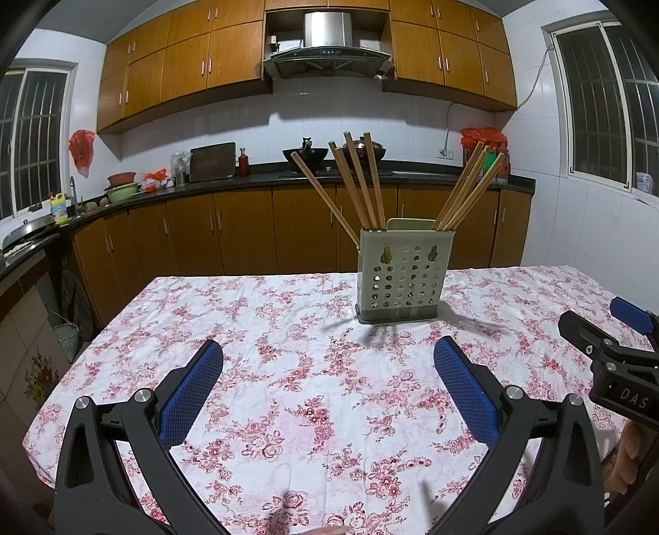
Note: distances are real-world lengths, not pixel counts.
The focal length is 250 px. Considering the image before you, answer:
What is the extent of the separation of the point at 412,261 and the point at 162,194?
1.779 metres

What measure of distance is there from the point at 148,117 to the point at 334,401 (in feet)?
8.209

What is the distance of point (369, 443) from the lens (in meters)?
0.194

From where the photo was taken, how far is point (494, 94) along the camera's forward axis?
1.346m

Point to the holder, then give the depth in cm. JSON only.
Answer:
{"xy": [405, 277], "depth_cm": 34.8}

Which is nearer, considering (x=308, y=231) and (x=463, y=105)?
(x=308, y=231)

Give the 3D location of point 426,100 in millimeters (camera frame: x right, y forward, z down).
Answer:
(831, 1716, -1426)

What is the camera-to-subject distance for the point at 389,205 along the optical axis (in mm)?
1512

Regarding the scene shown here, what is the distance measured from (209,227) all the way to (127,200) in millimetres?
805

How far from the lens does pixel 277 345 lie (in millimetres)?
329

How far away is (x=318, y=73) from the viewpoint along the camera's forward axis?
1555 millimetres

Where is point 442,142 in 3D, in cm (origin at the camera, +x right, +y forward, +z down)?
(98.8, 186.2, -108.5)

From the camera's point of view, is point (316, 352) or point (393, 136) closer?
point (316, 352)

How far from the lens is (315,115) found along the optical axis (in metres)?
1.768

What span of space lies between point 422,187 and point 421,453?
1545 mm

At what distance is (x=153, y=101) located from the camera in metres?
1.290

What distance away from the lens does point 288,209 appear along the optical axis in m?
1.499
